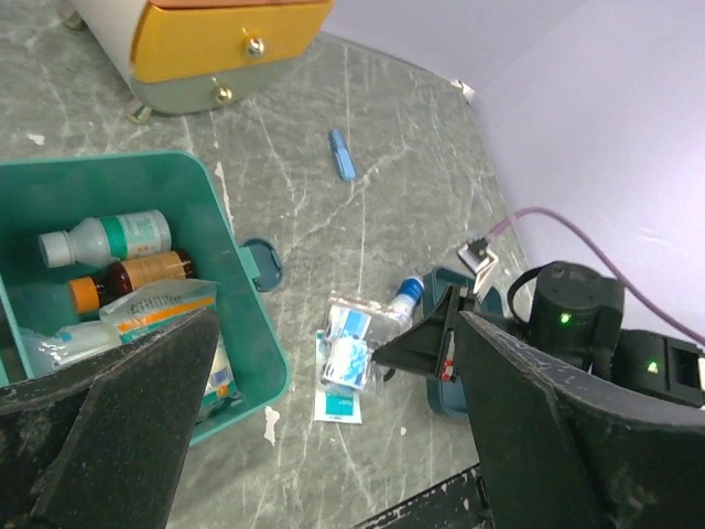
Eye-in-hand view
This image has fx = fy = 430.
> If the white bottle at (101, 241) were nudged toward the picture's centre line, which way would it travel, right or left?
right
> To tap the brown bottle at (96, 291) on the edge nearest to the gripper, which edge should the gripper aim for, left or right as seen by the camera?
right
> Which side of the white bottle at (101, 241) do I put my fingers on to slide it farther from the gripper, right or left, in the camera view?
right
